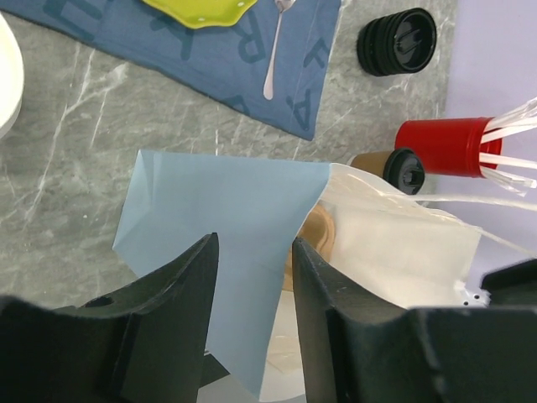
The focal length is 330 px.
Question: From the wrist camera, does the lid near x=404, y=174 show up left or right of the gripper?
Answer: Right.

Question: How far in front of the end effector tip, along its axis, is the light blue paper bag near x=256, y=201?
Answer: 3.6 cm.

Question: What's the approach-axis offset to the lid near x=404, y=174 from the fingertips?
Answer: 26.8 cm.

